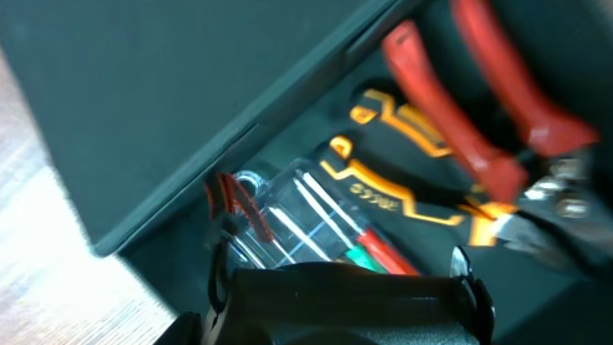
1. I'd like the distance from the camera to point (300, 56). [millimetres] Leave out the unit.
143
2. Which object lies further away from the lens, point (132, 192) or point (153, 321)?
point (153, 321)
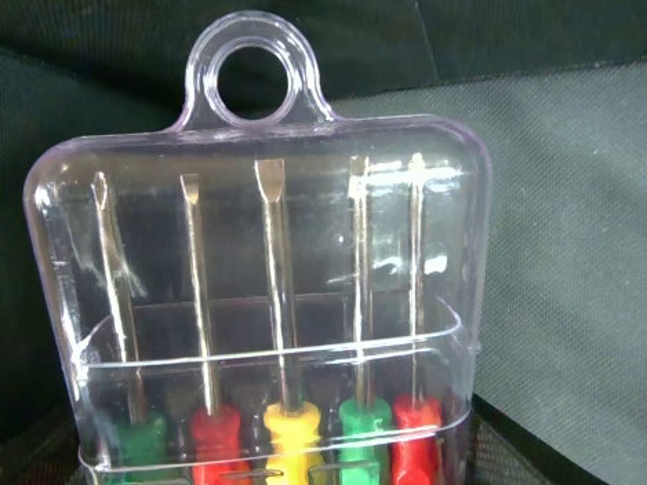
3. I'd like the distance from the camera to point (584, 223). [millimetres] Leave out the unit.
109
4. Which object lies further away from the lens, point (640, 305) or point (213, 149)?
point (640, 305)
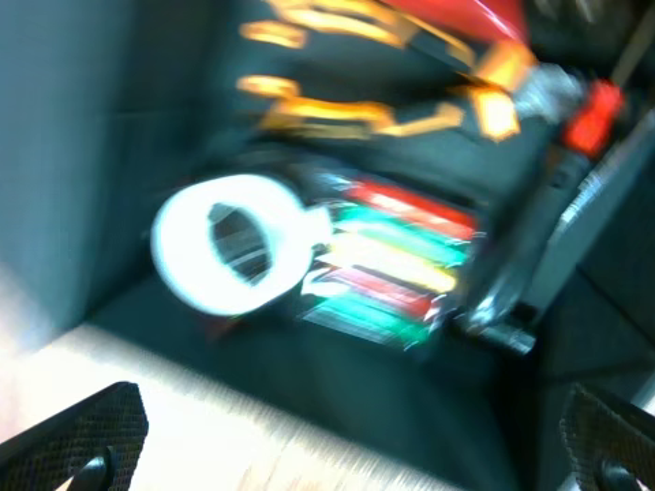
5. I'd like the distance from the camera to point (56, 67). [millimetres] Leave out the unit.
212
6. Which object lies further away from the lens, point (620, 333) or point (34, 457)?
point (620, 333)
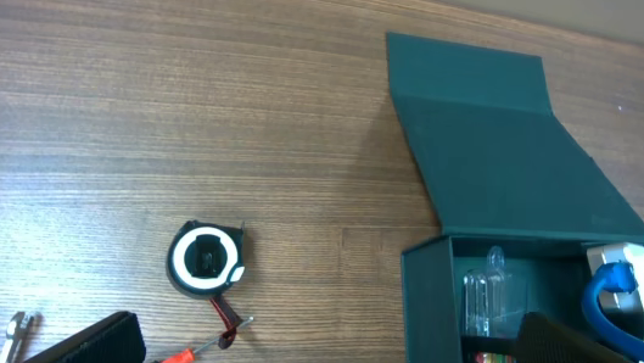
7. I'd like the distance from the camera to point (85, 173). [millimetres] Leave out the unit.
324
8. Which object lies further away from the lens, point (234, 280) or point (281, 217)?
point (281, 217)
